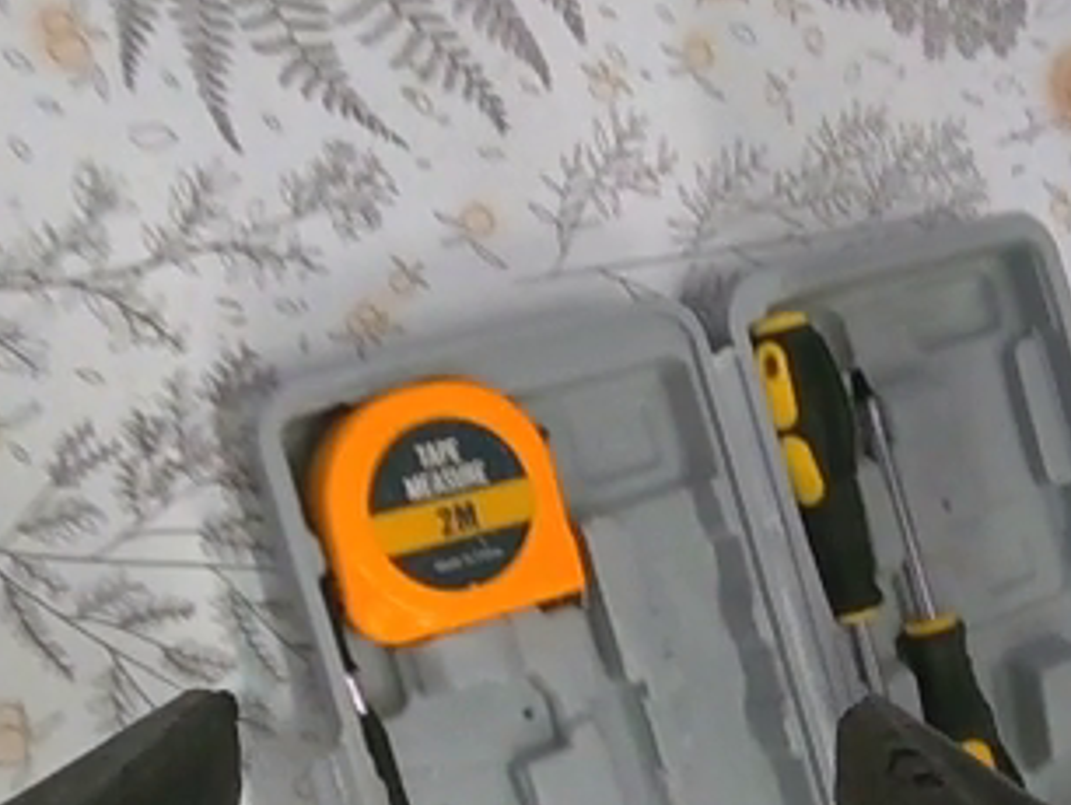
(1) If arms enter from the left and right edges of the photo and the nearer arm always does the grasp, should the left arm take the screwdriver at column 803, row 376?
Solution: no
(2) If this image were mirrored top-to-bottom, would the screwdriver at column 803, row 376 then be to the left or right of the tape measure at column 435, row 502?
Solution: right
